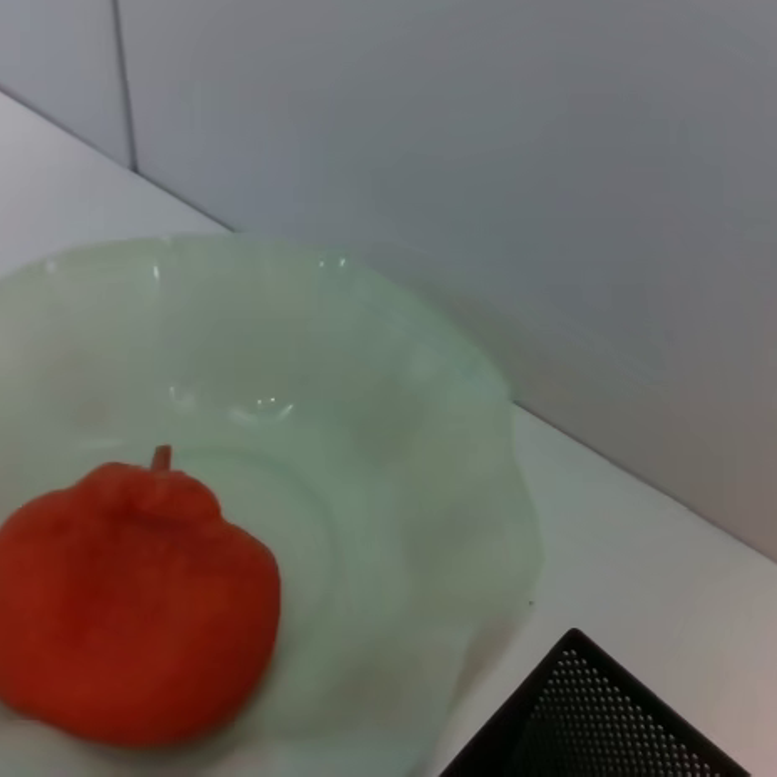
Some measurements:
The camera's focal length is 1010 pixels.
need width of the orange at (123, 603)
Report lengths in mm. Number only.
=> 85
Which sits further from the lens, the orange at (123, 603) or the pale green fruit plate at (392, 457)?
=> pale green fruit plate
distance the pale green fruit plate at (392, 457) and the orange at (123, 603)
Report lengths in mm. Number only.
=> 128
